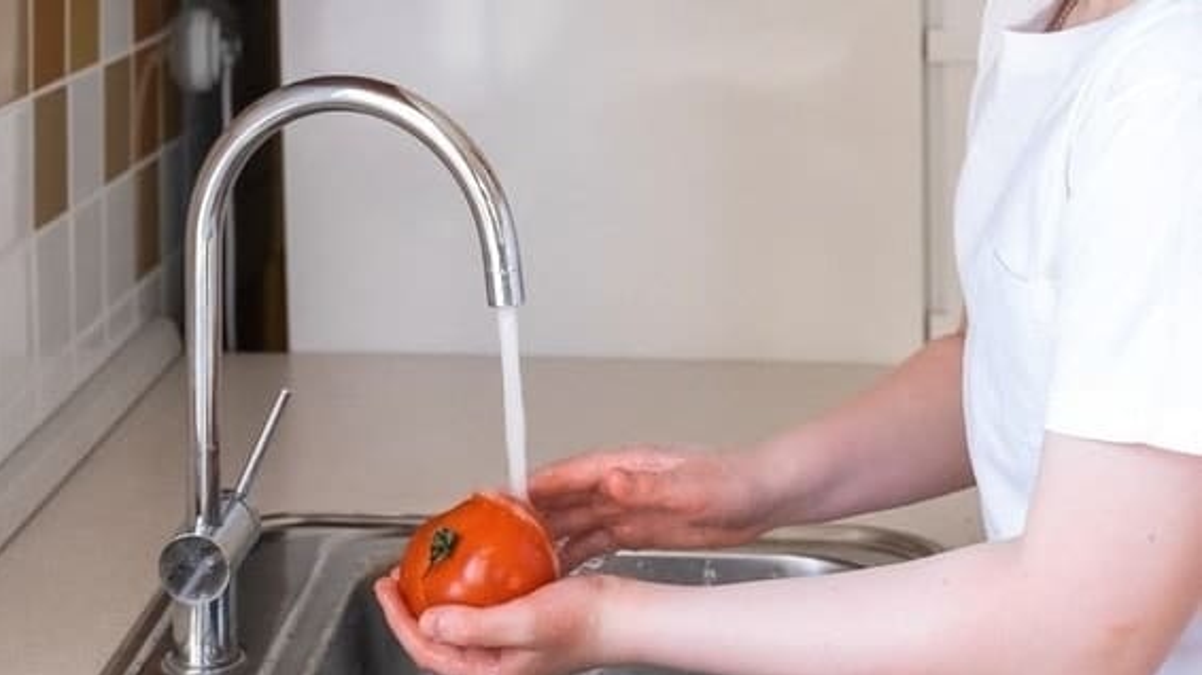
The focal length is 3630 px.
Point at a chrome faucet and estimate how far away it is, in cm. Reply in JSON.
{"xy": [211, 196], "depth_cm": 190.4}
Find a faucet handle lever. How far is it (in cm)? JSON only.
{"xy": [262, 446], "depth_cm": 199.2}
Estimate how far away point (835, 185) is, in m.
2.567
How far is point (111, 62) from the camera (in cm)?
244.2
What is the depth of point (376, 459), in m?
2.354
